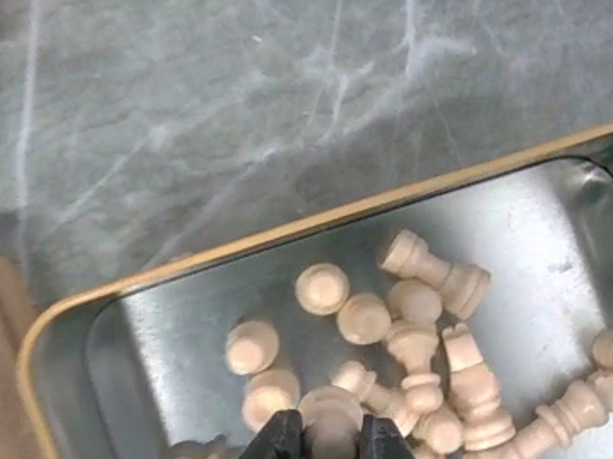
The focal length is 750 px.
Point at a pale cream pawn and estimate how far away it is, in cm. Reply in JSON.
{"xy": [459, 280], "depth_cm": 22.4}
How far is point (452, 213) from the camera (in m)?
0.239
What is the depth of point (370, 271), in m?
0.238
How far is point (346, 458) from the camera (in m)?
0.151
